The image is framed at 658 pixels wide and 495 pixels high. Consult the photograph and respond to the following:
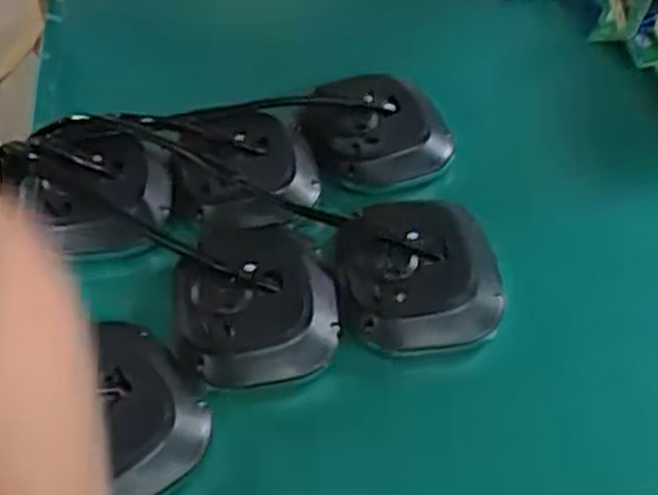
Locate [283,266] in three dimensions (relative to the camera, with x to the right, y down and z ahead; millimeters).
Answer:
(-33, 14, 622)

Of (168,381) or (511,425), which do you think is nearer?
(168,381)

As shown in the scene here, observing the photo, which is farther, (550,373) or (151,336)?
(550,373)

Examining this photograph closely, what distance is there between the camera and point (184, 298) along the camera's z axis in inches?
24.13

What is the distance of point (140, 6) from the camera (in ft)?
3.49

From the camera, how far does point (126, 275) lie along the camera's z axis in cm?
65.2

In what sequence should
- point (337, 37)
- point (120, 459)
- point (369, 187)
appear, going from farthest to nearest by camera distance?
point (337, 37) > point (369, 187) > point (120, 459)

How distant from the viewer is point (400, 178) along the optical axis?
71.2 cm

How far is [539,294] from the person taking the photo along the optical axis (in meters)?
0.83

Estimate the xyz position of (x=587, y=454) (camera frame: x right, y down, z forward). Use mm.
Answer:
(268, 215, 895)

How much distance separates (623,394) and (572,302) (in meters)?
0.13

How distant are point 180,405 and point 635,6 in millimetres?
633

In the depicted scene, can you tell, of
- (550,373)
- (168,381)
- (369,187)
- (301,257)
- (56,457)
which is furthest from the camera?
(550,373)

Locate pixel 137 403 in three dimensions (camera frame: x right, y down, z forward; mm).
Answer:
(-122, 99, 546)

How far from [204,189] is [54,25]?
56.7cm

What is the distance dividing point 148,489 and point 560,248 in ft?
1.54

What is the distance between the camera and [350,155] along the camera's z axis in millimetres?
698

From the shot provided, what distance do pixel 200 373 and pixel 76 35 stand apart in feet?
2.38

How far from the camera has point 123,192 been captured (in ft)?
2.19

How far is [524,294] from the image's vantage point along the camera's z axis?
82.8 cm

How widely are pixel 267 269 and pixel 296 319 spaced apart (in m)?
0.05

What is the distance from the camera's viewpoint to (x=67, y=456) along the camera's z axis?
0.20 m

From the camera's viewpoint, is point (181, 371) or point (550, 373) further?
point (550, 373)
